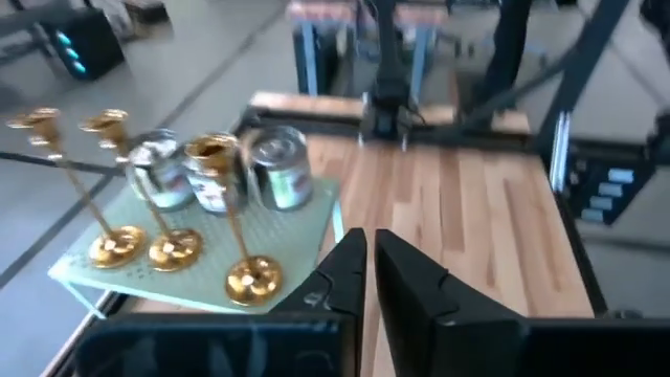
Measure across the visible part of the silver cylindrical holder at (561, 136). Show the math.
True size ≈ 16.7 cm
Edge pixels: (555, 192), (564, 112)
Size in pixels = √((564 - 555)² + (192 - 112)²) = 81 px
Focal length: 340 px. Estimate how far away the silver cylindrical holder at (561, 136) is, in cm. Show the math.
Depth = focal length × true size / size in pixels = 340 × 16.7 / 81 = 70.1 cm
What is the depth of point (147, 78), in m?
2.955
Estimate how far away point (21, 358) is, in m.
1.271
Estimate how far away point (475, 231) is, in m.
0.632
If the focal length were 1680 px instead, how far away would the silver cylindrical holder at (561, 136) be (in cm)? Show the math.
Depth = focal length × true size / size in pixels = 1680 × 16.7 / 81 = 346.4 cm
